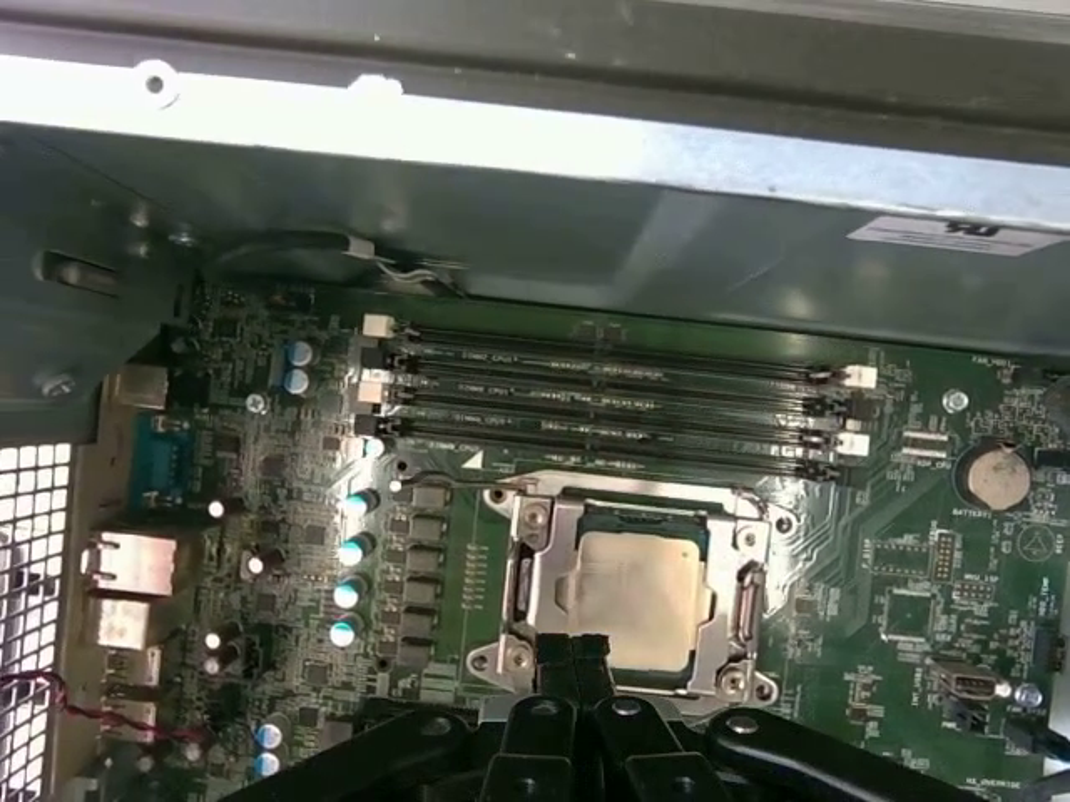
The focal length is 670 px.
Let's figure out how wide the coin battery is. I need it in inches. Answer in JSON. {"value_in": 0.9}
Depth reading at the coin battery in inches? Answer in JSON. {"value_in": 8.3}
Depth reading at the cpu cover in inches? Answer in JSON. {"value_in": 8.4}
